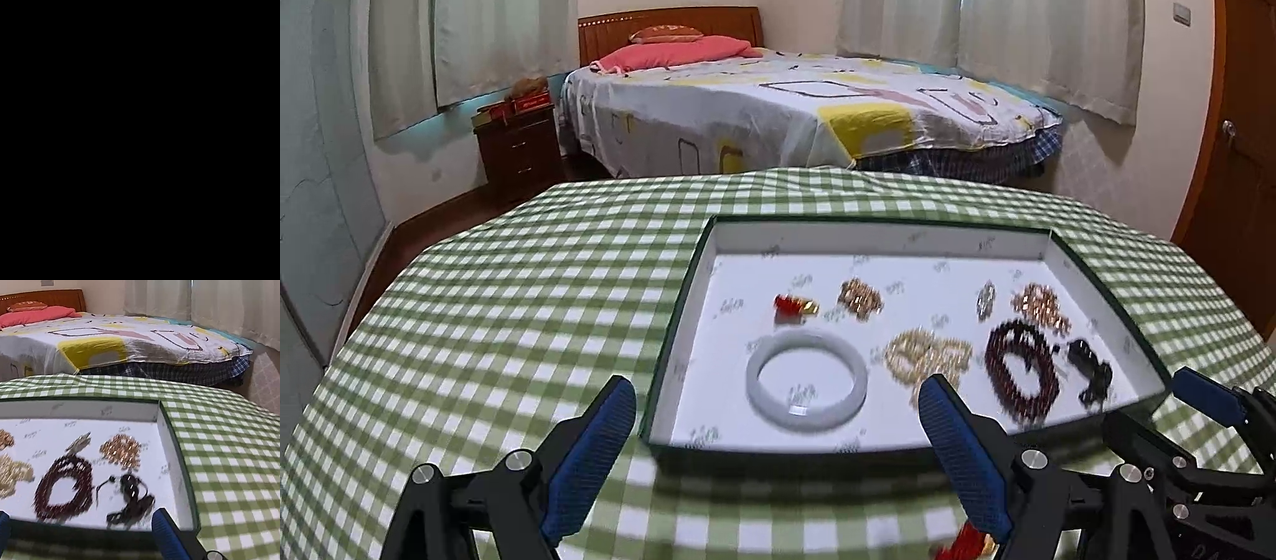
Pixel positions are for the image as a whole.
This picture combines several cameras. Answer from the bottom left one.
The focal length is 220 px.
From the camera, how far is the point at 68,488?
19.4 cm

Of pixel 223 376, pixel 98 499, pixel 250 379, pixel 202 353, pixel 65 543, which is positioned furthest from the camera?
pixel 250 379

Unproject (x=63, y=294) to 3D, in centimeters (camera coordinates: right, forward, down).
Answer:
(-83.3, 233.7, -165.7)

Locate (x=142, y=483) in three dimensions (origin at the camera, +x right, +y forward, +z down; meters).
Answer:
(0.004, 0.213, 0.062)

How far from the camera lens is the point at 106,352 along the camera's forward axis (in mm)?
618

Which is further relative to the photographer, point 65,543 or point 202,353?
point 202,353

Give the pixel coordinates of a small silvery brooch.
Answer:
(79, 441)

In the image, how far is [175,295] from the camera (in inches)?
63.96

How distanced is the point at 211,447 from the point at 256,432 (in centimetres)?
13.5

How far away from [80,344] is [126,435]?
40.2 centimetres

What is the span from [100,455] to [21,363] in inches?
26.04

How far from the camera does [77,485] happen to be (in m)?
0.20

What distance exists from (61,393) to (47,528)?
0.943 feet

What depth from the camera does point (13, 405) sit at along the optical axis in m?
0.29

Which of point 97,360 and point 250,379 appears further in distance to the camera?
point 250,379

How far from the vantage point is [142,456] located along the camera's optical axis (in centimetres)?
25.3

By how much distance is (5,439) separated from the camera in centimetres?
23.9

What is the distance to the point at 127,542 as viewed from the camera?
0.14 m
